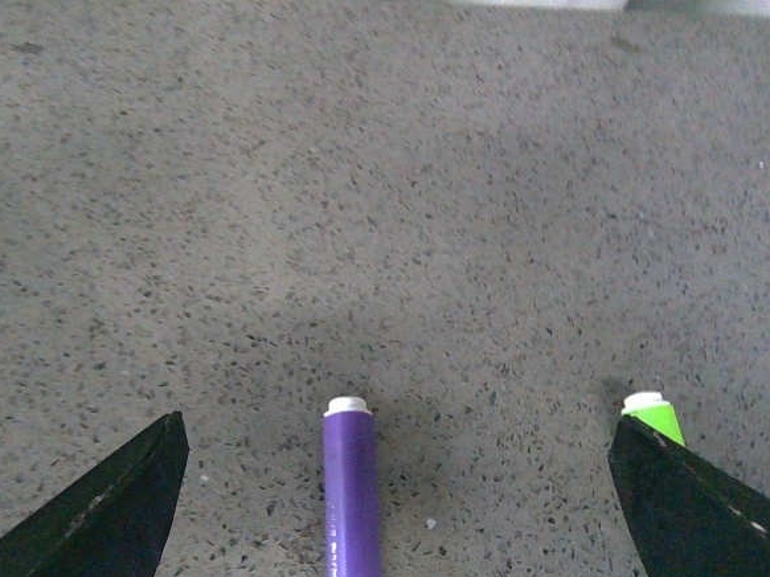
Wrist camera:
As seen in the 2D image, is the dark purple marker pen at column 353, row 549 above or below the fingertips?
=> below
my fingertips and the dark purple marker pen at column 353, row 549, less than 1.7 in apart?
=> no
